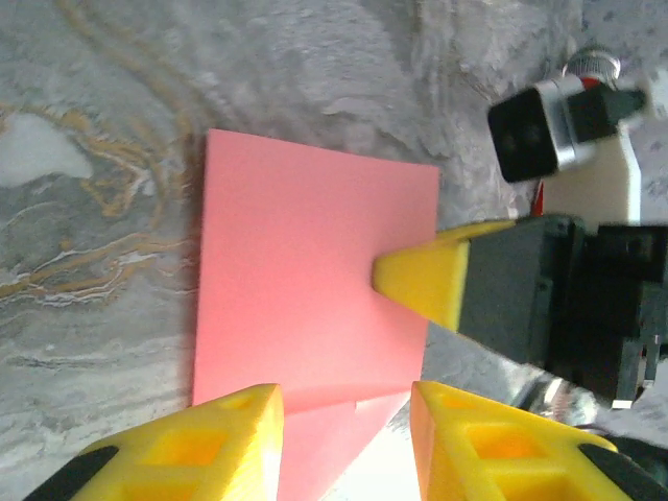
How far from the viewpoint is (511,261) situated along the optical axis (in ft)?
0.515

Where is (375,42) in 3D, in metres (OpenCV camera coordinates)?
(0.018, -0.103, 0.201)

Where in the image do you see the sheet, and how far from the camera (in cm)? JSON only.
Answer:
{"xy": [313, 271], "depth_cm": 15.9}

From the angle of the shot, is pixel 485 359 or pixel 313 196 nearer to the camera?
pixel 313 196

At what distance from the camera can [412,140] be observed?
236 millimetres

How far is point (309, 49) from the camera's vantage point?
0.169 m

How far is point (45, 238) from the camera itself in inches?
4.22

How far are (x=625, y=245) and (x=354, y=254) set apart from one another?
10.4 cm

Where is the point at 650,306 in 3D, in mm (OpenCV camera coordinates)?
(110, 20, 143)

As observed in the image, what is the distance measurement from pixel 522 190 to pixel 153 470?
39.6 centimetres

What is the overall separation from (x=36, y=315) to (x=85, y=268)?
0.017 metres

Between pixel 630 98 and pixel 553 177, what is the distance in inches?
1.71

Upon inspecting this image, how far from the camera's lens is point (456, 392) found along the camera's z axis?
0.083 metres

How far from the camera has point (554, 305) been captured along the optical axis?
0.170m

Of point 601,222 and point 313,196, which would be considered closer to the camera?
point 313,196

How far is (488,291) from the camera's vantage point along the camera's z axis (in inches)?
6.13

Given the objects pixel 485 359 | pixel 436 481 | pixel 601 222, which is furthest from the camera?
pixel 485 359

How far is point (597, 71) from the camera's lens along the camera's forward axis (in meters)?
0.412
